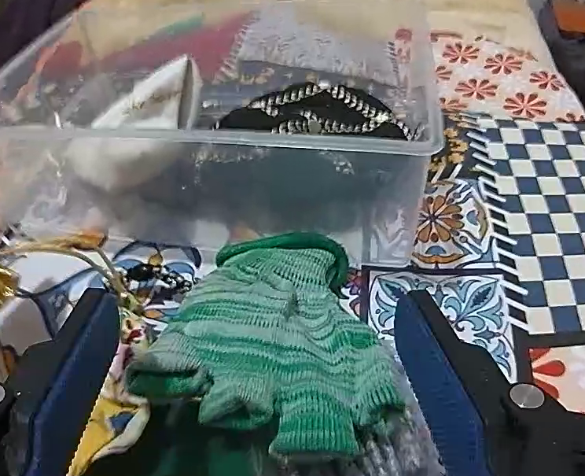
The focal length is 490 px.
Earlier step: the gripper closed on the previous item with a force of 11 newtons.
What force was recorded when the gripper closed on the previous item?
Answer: The recorded force was 11 newtons.
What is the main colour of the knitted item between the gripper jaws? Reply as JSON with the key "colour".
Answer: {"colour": "green"}
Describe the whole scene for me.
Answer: A striped knitted item lies between the two dark jaws of a gripper, on a cloth covered in floral and checkered patterns. Behind it is a clear plastic container with a whitish item and a dark item with a beaded or braided trim visible in it or through it.
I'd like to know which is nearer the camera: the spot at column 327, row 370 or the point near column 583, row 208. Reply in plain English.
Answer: The spot at column 327, row 370 is closest.
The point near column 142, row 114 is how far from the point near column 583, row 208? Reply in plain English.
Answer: I'd say 25.6 centimeters.
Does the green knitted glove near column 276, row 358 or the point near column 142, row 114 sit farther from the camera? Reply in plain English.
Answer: That would be the point near column 142, row 114.
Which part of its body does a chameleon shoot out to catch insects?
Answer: Its long, sticky tongue.
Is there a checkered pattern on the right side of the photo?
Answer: Yes, there is.
